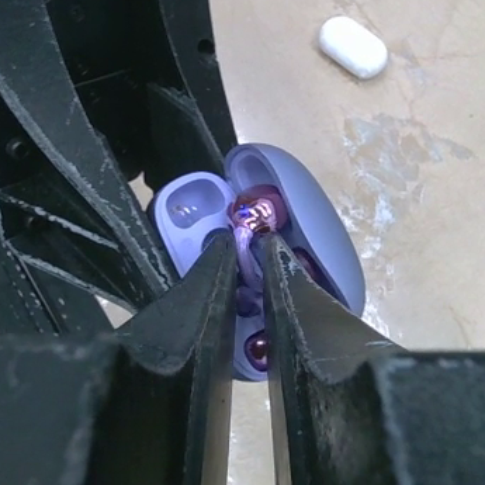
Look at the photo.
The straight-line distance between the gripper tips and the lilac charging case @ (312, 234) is 0.018 metres.
